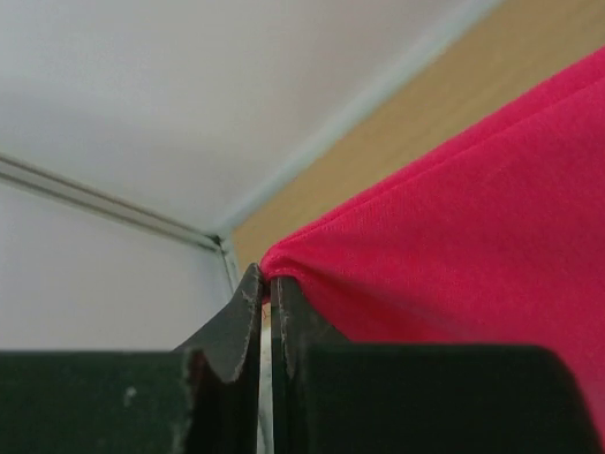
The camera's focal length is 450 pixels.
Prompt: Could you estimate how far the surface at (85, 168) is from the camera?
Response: That's 65.6 cm.

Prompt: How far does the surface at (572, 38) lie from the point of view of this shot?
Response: Its depth is about 53.1 cm.

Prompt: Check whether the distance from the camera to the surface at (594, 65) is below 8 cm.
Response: no

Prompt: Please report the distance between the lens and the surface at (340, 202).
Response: 67.7 cm.

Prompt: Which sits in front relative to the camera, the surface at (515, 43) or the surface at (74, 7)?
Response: the surface at (74, 7)

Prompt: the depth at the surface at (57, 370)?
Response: Roughly 3.2 cm.

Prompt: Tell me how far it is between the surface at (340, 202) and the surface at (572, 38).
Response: I get 34.7 cm.

